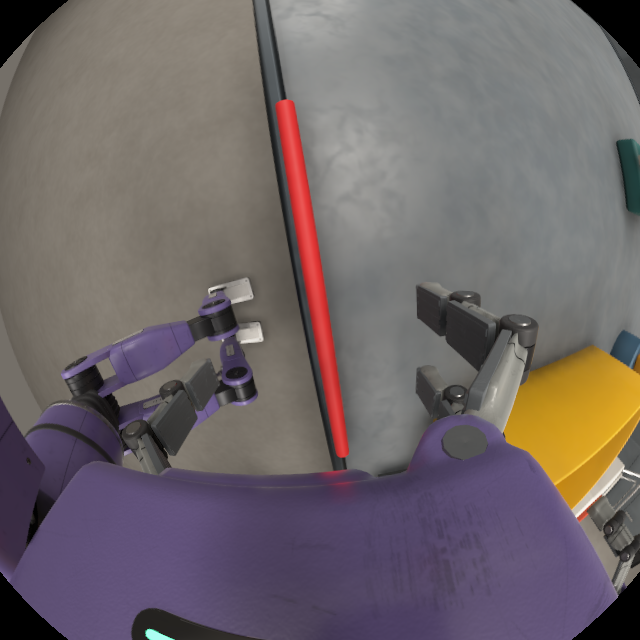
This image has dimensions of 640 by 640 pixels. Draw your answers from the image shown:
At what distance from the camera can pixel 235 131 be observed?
2.650 ft

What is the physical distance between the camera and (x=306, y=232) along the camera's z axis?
19.6cm

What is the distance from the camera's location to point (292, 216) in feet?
0.680

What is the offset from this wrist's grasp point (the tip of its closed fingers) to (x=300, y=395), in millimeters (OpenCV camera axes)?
(-97, 370, 1093)

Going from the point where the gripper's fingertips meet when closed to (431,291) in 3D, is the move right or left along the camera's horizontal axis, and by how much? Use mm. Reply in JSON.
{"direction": "right", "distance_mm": 59}

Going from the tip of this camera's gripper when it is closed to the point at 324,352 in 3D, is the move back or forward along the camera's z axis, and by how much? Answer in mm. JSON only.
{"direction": "forward", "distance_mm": 88}

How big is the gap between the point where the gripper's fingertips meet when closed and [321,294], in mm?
84

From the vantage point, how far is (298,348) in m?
1.146

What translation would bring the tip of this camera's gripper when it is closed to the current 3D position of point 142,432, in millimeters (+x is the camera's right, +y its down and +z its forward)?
(-71, 24, -67)

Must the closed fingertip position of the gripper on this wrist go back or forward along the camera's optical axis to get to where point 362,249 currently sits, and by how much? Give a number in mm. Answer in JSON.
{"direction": "forward", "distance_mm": 82}

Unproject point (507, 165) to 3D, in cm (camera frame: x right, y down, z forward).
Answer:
(22.0, -18.1, 18.7)

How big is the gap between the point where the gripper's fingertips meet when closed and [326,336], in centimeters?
8.3

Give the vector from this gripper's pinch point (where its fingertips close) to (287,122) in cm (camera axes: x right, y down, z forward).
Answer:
(-2.3, -19.3, 1.7)

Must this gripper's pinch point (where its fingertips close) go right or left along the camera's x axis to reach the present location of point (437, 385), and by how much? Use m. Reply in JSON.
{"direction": "right", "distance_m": 0.071}

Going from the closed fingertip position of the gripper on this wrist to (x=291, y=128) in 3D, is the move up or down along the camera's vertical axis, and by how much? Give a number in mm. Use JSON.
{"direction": "up", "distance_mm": 187}

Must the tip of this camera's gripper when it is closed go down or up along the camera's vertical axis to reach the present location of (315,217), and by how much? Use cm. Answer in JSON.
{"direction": "up", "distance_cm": 12.0}

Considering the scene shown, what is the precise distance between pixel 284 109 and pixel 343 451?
0.377 m

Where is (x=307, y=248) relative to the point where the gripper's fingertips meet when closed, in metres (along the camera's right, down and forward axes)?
(-0.006, -0.084, 0.055)
